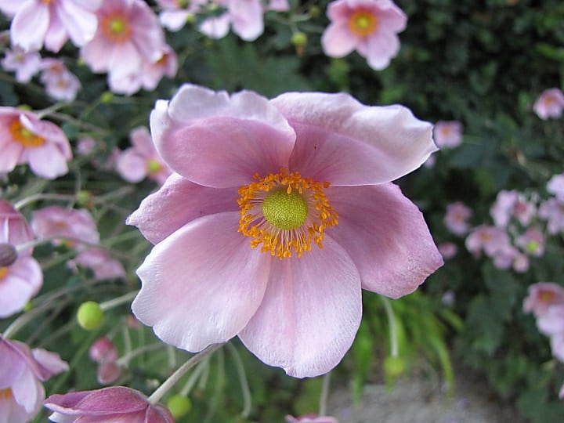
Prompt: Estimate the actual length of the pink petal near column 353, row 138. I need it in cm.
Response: My estimate is 3.1 centimetres.

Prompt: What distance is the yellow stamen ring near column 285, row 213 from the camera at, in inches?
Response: Looks like 6.3 inches.

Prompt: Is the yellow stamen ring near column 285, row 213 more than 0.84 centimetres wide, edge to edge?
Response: Yep.

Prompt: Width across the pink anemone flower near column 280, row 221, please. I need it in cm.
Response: About 7.0 centimetres, judging by the image.

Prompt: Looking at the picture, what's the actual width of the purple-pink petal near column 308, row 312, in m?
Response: 0.028 metres, roughly.

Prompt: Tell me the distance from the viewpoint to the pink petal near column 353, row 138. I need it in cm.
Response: I'd say 13.8 centimetres.

